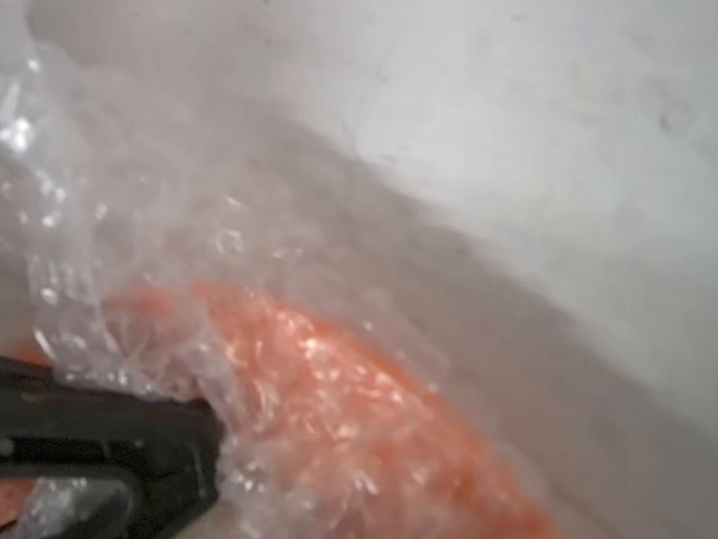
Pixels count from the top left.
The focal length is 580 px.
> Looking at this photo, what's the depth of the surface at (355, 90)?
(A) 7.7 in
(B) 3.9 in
B
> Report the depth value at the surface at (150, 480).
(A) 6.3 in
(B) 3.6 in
B
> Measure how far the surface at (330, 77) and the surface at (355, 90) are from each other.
0.2 in
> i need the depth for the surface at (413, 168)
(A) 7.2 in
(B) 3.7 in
B
